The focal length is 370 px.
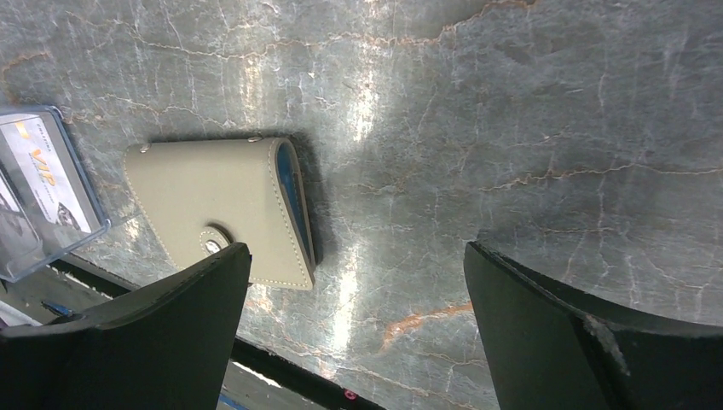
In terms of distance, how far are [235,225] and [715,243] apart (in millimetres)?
189

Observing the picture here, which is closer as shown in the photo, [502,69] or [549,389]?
[549,389]

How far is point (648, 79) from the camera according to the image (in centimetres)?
10.7

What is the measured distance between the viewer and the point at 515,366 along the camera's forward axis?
10.3 cm

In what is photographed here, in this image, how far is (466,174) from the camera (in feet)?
0.467

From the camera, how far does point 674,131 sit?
4.32 inches

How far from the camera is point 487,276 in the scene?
125 millimetres

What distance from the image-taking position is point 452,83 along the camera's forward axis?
0.424 ft

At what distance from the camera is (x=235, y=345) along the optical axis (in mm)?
286

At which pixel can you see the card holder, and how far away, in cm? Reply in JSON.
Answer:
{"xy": [217, 201], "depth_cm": 18.0}

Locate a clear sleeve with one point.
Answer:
[64, 231]

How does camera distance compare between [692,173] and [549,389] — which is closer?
[549,389]

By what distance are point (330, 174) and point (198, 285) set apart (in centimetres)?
8.2

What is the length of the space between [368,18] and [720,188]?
0.125 meters

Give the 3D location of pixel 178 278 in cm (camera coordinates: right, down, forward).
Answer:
(-5.1, 2.0, 10.4)

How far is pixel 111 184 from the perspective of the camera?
24.5 centimetres

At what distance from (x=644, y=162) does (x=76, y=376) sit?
0.505ft

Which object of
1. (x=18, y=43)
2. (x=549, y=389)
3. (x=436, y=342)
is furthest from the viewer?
(x=18, y=43)

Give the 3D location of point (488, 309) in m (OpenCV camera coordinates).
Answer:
(0.043, 0.035, 0.124)
